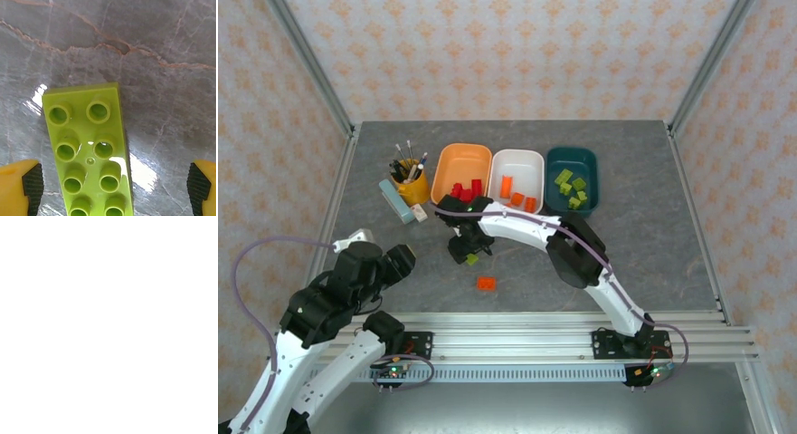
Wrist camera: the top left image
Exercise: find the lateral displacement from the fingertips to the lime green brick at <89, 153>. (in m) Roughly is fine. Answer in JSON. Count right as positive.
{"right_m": -0.01}
